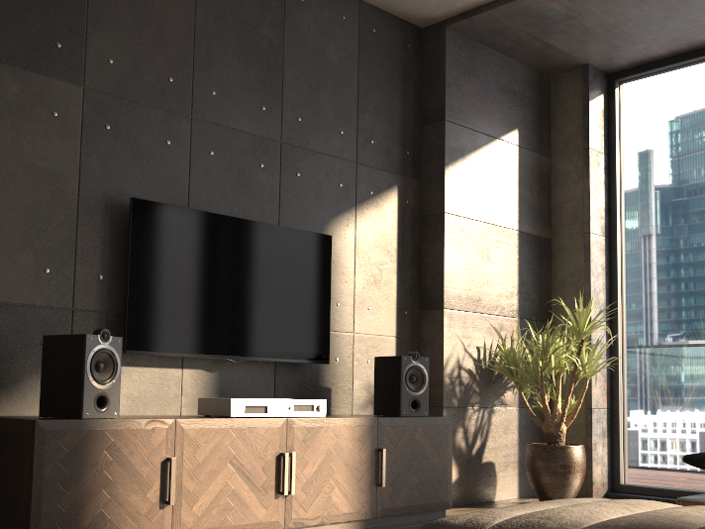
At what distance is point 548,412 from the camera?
17.7 ft

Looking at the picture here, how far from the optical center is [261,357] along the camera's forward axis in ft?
14.7

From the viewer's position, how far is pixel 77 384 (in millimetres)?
3347

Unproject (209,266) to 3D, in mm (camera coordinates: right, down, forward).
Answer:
(-706, 14, 4314)

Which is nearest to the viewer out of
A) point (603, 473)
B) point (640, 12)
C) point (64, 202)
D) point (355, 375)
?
point (64, 202)

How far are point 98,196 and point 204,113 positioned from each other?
774mm

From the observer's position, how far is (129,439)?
342cm

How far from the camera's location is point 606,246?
6.18 meters

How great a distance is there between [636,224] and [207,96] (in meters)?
3.21

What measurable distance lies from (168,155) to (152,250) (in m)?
0.52

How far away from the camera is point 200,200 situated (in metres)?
4.42

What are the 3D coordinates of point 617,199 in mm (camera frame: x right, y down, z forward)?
(1872, -456, 6220)

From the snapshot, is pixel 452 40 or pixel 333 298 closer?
pixel 333 298

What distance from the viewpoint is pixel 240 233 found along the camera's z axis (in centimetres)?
447

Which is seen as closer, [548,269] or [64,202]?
[64,202]

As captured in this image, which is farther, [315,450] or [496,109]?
[496,109]

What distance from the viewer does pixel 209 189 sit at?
14.6 feet

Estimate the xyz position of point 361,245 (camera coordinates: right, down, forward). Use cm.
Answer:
(6, -11, 521)

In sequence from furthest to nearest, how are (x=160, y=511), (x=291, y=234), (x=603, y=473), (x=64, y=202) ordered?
(x=603, y=473), (x=291, y=234), (x=64, y=202), (x=160, y=511)

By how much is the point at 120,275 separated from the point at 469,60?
2887 millimetres

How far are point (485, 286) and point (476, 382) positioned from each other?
0.63 meters

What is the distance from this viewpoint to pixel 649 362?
593 cm

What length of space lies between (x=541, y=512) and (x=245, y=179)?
2860 mm
